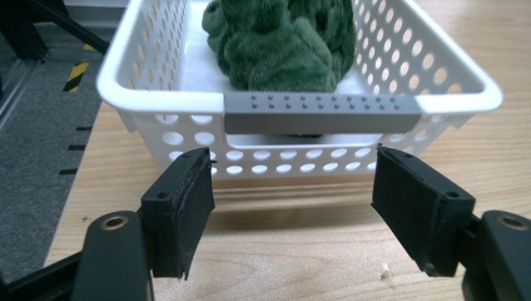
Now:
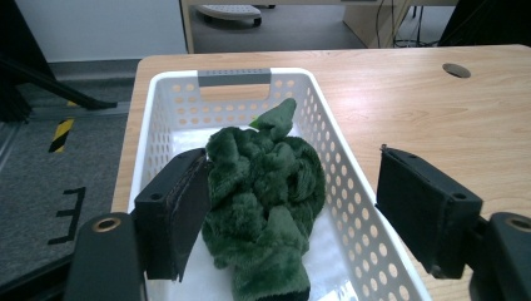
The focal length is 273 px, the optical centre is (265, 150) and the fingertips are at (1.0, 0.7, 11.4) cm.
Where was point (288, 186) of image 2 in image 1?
[317, 25]
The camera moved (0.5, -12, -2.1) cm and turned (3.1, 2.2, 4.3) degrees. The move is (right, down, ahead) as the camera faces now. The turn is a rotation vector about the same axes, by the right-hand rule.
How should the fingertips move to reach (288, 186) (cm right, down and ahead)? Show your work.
Same point in image 1: (317, 25)
Lens distortion: small
With the camera's turn undone = (317, 25) rotated by (-3.1, -2.2, -4.3) degrees = (296, 40)
Disparity in y = 40 - 186 = -146 px
Pixels from centre = 40 - 150 = -110 px
Depth = (focal length * move down - pixels from centre * move ahead) / disparity = (273 * (-12) - (-110) * (-2.1)) / (-146) = (-3276 - 231) / (-146) = -3507 / (-146) = 24.0 cm
Right of the camera = (x - centre x) * depth / focal length = (288 - 265) * 24.0 / 273 = 2.0 cm
Down from the camera = (y - centre y) * depth / focal length = (186 - 150) * 24.0 / 273 = 3.2 cm
Offset = (right, down, depth) - fingertips = (2.0, 3.2, 24.0) - (1.0, 0.7, 11.4) = (1.0, 2.5, 12.6) cm
Between the fingers? no
